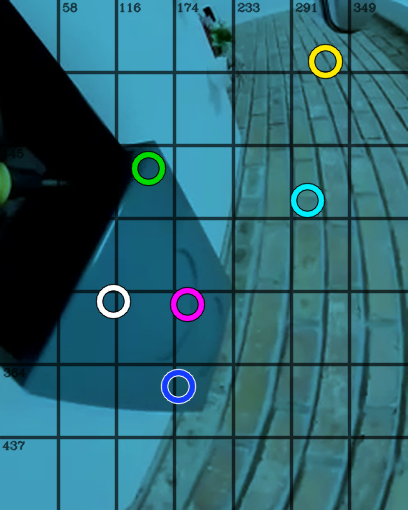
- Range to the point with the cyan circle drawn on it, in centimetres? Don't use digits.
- fifty centimetres
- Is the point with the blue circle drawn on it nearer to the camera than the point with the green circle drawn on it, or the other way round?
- the point with the green circle drawn on it
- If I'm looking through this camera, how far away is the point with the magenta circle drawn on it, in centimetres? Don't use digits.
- twenty centimetres
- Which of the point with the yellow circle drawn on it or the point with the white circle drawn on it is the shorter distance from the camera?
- the point with the white circle drawn on it
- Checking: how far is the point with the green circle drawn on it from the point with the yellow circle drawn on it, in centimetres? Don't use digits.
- one hundred four centimetres
